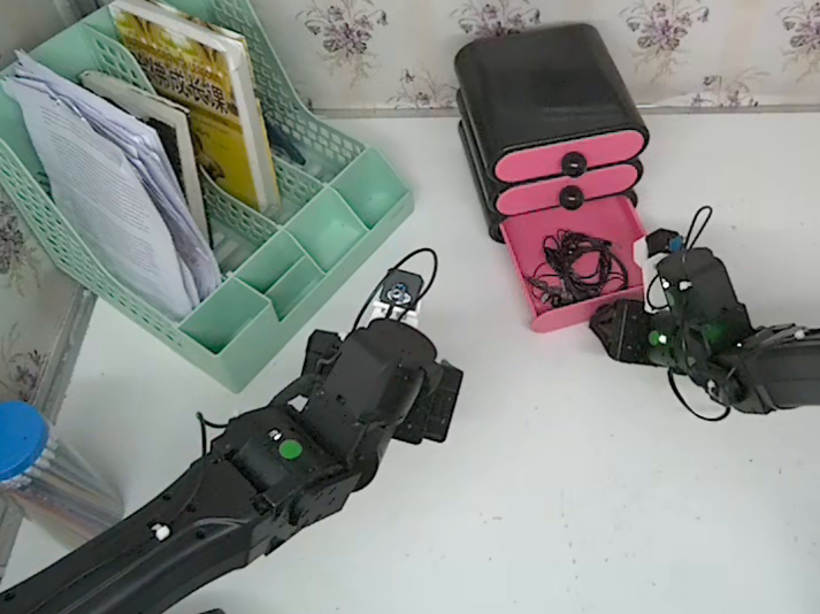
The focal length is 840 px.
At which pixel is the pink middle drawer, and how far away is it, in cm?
(571, 192), 101.4 cm
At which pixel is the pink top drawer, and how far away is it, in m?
(569, 158), 0.969 m
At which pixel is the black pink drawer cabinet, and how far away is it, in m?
(549, 120), 0.979 m
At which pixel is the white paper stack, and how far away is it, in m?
(159, 243), 0.876 m
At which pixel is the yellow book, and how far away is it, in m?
(198, 64), 0.941 m
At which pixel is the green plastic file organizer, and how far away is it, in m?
(282, 265), 0.991 m
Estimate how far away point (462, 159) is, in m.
1.17
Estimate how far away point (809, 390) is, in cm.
65.9
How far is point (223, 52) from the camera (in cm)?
91.9
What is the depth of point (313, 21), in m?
1.15
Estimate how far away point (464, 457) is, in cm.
89.7
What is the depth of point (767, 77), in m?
1.24
